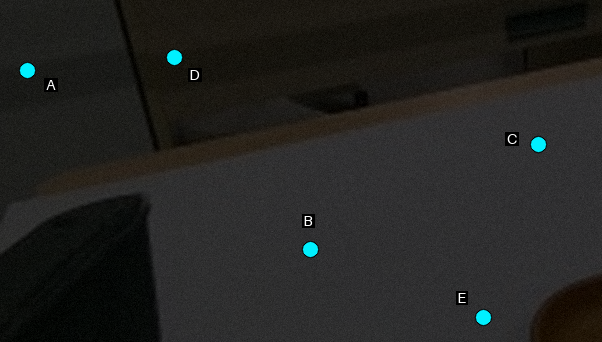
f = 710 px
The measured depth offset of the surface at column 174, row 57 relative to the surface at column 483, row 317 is 116.1 centimetres.
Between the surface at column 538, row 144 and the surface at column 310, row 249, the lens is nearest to the surface at column 310, row 249.
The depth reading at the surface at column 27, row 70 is 132.9 centimetres.
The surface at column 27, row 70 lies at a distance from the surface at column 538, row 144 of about 113.9 centimetres.
